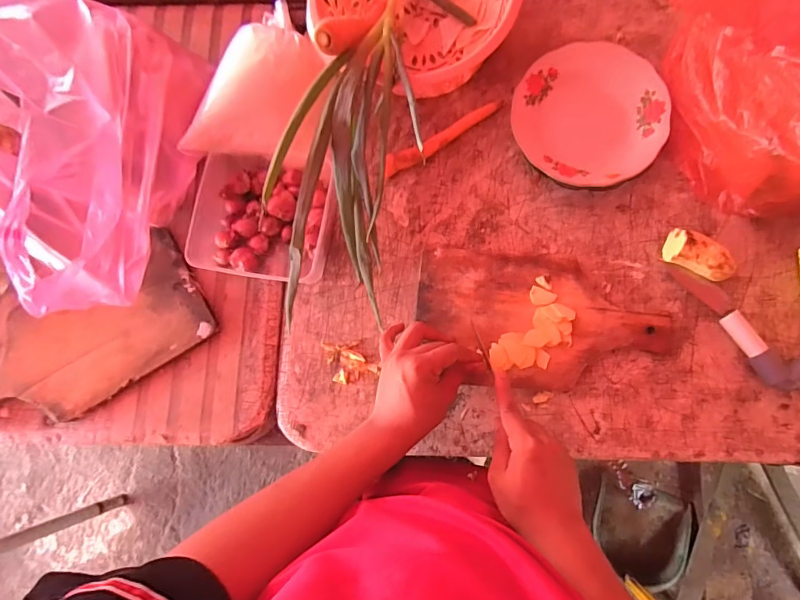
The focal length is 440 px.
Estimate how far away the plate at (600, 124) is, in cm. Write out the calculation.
Edge pixels: (510, 114), (671, 114)
Actual span ≈ 20.1 cm
Span in pixels = 671 − 510 = 161 px
Depth = focal length × actual span ÷ span in pixels = 440 × 20.1 ÷ 161 = 54.9 cm
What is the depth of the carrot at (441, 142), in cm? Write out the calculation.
Edge pixels: (385, 168), (500, 108)
Actual span ≈ 16.8 cm
Span in pixels = √((500 − 385)² + (168 − 108)²) = 130 px
Depth = focal length × actual span ÷ span in pixels = 440 × 16.8 ÷ 130 = 56.9 cm
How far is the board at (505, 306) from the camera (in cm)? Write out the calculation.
Edge pixels: (415, 314), (675, 340)
Actual span ≈ 31.6 cm
Span in pixels = √((675 − 415)² + (340 − 314)²) = 261 px
Depth = focal length × actual span ÷ span in pixels = 440 × 31.6 ÷ 261 = 53.3 cm
